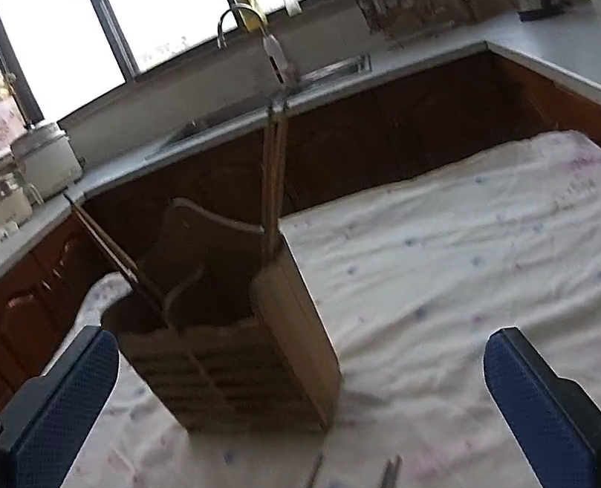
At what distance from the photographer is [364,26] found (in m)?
1.66

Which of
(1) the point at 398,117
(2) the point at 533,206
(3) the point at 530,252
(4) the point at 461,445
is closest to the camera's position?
(4) the point at 461,445

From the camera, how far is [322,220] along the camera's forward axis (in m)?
0.62

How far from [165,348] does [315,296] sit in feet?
0.69

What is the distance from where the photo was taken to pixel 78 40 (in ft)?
6.46

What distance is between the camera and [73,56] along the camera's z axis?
6.608 feet

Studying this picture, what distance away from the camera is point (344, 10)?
5.405ft

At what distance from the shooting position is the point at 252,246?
0.33 m

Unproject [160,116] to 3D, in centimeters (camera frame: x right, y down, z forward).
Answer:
(-65.2, -58.2, 199.1)

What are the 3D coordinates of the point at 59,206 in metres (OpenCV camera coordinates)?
(-0.871, -0.120, 1.492)

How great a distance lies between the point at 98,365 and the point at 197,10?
6.922 ft

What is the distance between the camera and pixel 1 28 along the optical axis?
1921mm

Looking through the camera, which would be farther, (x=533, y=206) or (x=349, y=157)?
(x=349, y=157)

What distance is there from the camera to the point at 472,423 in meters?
0.28

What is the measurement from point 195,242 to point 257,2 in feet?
5.55

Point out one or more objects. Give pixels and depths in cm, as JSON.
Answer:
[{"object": "flowered tablecloth", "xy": [512, 269], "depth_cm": 39.8}, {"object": "wooden utensil caddy", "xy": [237, 343], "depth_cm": 30.2}]

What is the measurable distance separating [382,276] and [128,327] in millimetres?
264

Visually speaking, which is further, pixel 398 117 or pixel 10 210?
pixel 10 210
